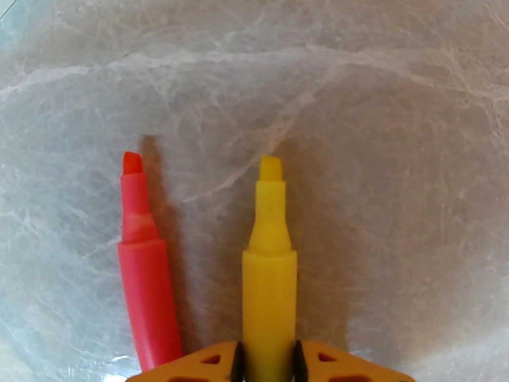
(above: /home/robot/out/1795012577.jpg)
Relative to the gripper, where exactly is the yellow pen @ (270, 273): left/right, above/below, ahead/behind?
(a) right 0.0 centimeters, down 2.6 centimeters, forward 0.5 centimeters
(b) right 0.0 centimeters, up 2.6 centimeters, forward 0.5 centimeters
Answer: b
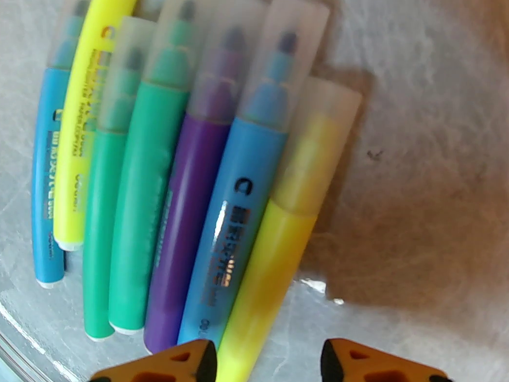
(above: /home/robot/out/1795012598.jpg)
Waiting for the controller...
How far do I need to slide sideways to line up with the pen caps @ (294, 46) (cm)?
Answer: right 0.7 centimeters
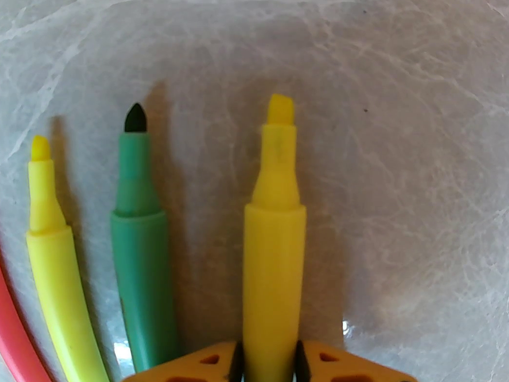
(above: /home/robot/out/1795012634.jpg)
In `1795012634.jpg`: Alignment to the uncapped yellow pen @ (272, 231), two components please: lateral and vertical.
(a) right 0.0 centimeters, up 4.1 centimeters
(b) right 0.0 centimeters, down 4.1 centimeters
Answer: a
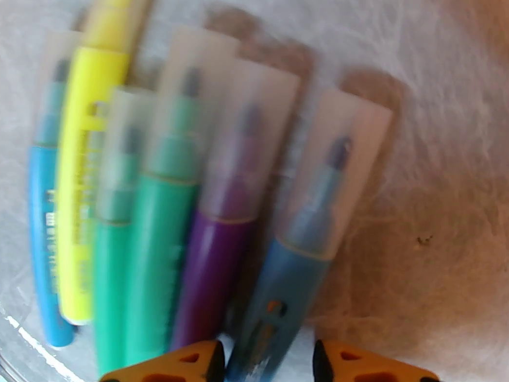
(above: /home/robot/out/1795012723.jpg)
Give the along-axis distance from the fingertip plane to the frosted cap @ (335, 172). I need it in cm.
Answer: 0.5 centimeters
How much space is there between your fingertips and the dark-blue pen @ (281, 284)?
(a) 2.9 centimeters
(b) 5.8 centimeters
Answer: a
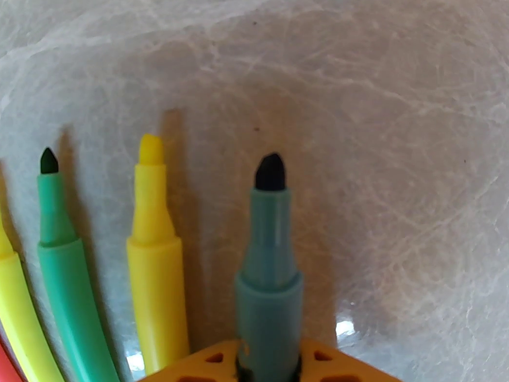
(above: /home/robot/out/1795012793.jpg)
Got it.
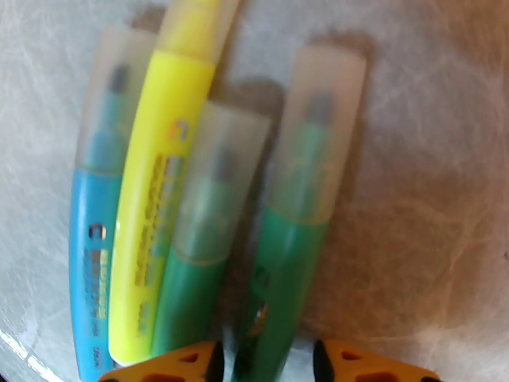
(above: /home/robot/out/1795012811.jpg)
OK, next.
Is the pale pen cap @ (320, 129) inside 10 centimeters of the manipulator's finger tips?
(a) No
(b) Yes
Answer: b
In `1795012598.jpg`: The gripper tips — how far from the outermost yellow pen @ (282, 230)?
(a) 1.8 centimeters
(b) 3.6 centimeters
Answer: b
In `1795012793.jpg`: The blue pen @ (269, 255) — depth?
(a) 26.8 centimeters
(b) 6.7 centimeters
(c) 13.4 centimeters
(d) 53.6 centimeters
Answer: b
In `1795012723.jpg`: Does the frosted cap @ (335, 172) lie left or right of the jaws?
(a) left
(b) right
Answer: b
